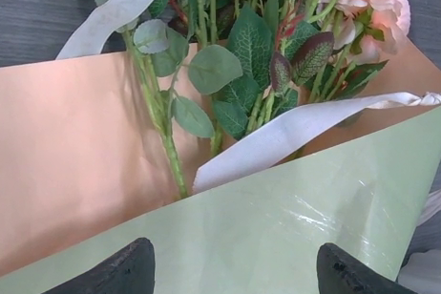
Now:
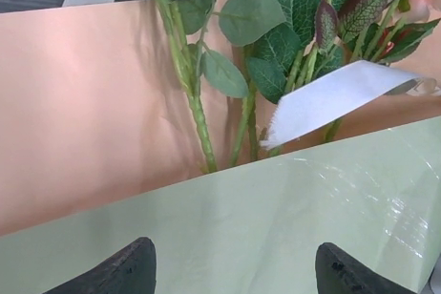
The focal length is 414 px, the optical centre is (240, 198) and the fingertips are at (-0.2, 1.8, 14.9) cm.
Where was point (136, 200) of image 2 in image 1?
[118, 228]
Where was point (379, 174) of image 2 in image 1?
[331, 191]
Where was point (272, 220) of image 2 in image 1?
[236, 242]
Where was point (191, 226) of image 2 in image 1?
[164, 251]
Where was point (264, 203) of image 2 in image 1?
[228, 227]
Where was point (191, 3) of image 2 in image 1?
[166, 53]
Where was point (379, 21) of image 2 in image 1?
[334, 63]
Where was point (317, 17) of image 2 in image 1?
[271, 66]
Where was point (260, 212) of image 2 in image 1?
[225, 236]
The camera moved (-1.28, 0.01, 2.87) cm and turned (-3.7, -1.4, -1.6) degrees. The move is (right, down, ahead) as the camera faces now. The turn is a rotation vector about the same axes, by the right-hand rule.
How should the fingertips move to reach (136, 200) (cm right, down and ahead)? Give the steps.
In image 1: (118, 228)
Lens distortion: small
Without the rotation = (118, 228) rotated by (3.7, 1.4, 1.6) degrees = (129, 198)
Parallax in x = 129 - 136 = -7 px, too small to triangulate
Depth by eye ≈ 20.6 cm
Right of the camera = (x - centre x) * depth / focal length = (136 - 240) * 20.6 / 414 = -5.2 cm
Down from the camera = (y - centre y) * depth / focal length = (200 - 198) * 20.6 / 414 = 0.1 cm
From the fingertips = (right, down, depth) - fingertips = (-5.2, 0.1, 20.6) - (-0.2, 1.8, 14.9) = (-5.0, -1.7, 5.7) cm
Would closing now pinch that exact spot? no
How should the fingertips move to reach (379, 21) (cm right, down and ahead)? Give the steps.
In image 1: (334, 63)
Lens distortion: small
Without the rotation = (334, 63) rotated by (3.7, 1.4, 1.6) degrees = (351, 35)
Parallax in x = 351 - 379 = -28 px
Pixels from centre = 351 - 240 = 111 px
Depth = (focal length * move right - pixels from centre * move ahead) / parallax = (414 * (-1.28) - 111 * 2.87) / (-28) = (-529.92 - 318.57) / (-28) = -848.49 / (-28) = 30.3 cm
Right of the camera ≈ 10.3 cm
Down from the camera ≈ -13.1 cm
From the fingertips = (right, down, depth) - fingertips = (10.3, -13.1, 30.3) - (-0.2, 1.8, 14.9) = (10.5, -14.9, 15.4) cm
Would closing now pinch that exact spot? no
